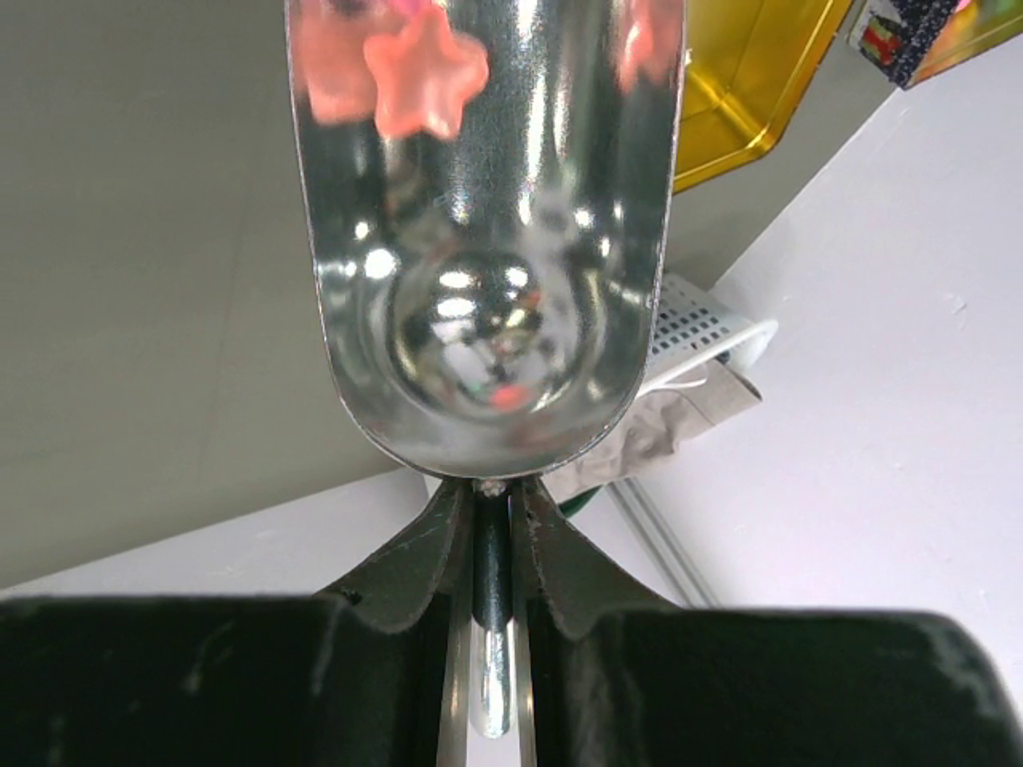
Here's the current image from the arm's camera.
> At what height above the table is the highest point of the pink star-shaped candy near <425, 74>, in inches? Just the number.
6
